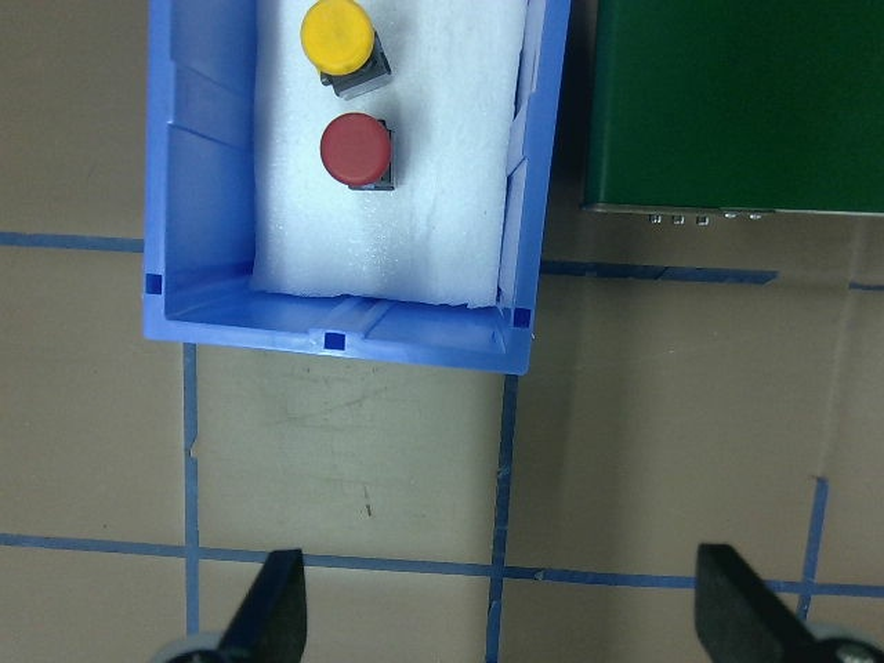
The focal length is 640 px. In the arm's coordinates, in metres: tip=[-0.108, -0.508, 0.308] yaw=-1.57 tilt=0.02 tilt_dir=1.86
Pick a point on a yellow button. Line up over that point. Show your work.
Yellow button: pixel (336, 28)
Spot straight below the gripper: (473, 361)
Gap right in the image ~ -0.070 m
Gap up in the image ~ 0.196 m
Image right, in the arm's axes = (cos(yaw), sin(yaw)) = (cos(-1.57), sin(-1.57)) = (0.001, -1.000)
Image up, in the arm's axes = (-sin(yaw), cos(yaw)) = (1.000, 0.001)
Move = gap right * image right + gap up * image up = -0.070 * (0.001, -1.000) + 0.196 * (1.000, 0.001) = (0.196, 0.070) m
Goal = tip + move = (-0.108, -0.508) + (0.196, 0.070) = (0.088, -0.438) m
Distance to move = sqrt(0.196**2 + 0.070**2) = 0.208 m
Already lined up (within 0.02 m)? 0.208 >= 0.02, so no
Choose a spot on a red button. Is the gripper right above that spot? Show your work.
Red button: pixel (354, 148)
Spot straight below the gripper: (473, 361)
Gap right in the image ~ -0.063 m
Gap up in the image ~ 0.135 m
Image right, in the arm's axes = (cos(yaw), sin(yaw)) = (cos(-1.57), sin(-1.57)) = (0.001, -1.000)
Image up, in the arm's axes = (-sin(yaw), cos(yaw)) = (1.000, 0.001)
Move = gap right * image right + gap up * image up = -0.063 * (0.001, -1.000) + 0.135 * (1.000, 0.001) = (0.135, 0.063) m
Goal = tip + move = (-0.108, -0.508) + (0.135, 0.063) = (0.027, -0.445) m
Distance to move = sqrt(0.135**2 + 0.063**2) = 0.149 m
Lined up (within 0.02 m)? 0.149 >= 0.02, so no
